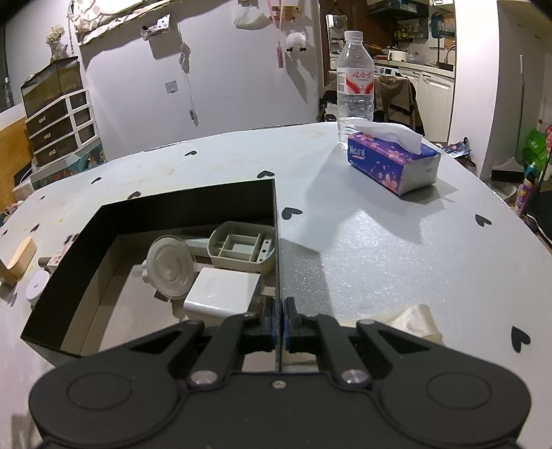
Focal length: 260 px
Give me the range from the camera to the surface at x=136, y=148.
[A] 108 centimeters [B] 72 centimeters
[A] 108 centimeters
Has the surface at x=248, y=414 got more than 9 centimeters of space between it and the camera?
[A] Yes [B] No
[B] No
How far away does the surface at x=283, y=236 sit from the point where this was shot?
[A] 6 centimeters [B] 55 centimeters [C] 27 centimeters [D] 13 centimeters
[C] 27 centimeters
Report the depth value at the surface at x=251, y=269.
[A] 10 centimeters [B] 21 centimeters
[B] 21 centimeters
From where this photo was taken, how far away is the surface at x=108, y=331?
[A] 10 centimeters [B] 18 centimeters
[B] 18 centimeters
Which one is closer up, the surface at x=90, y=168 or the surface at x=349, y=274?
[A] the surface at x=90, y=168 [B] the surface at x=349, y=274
[B] the surface at x=349, y=274
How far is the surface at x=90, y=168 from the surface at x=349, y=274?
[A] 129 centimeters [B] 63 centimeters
[A] 129 centimeters
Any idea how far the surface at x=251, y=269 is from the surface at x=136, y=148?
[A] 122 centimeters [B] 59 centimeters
[A] 122 centimeters
